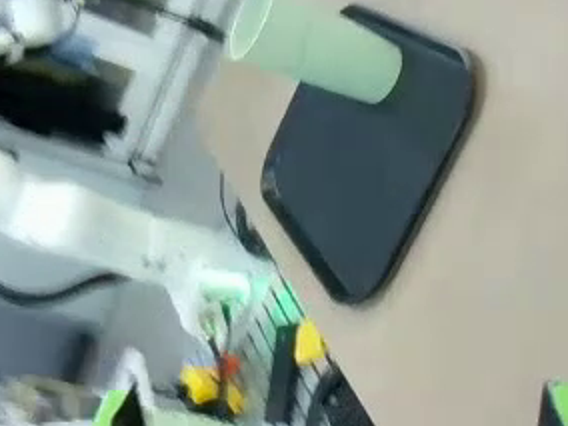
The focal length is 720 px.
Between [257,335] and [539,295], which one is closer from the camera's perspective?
[539,295]

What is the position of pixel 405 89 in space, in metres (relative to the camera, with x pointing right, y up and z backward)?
(0.116, 0.120, -0.687)

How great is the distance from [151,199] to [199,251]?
11.190 ft

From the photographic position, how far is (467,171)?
0.579 m

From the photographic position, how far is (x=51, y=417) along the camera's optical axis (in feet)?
11.804

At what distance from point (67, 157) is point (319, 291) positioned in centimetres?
390.3

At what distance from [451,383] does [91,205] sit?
2.275 feet

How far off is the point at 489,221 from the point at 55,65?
3997mm

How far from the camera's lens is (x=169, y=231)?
45.47 inches

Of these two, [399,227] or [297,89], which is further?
[297,89]

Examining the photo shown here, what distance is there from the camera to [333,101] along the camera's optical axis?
0.818 metres

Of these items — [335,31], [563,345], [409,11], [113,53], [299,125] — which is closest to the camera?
[563,345]

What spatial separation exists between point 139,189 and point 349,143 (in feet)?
12.925

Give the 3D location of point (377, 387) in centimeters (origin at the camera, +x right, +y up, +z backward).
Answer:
(7.8, -14.8, -60.1)

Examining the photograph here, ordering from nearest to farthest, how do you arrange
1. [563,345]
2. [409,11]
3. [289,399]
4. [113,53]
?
[563,345] → [409,11] → [289,399] → [113,53]

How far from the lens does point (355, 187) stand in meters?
0.721

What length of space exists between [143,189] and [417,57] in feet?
13.241

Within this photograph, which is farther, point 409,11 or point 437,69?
point 409,11

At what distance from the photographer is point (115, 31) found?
417.5 centimetres

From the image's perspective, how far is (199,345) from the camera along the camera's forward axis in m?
1.319

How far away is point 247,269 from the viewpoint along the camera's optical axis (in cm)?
118.2

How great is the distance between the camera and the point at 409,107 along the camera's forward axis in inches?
26.48

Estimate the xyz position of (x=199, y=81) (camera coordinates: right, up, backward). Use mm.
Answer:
(-513, 788, -4291)
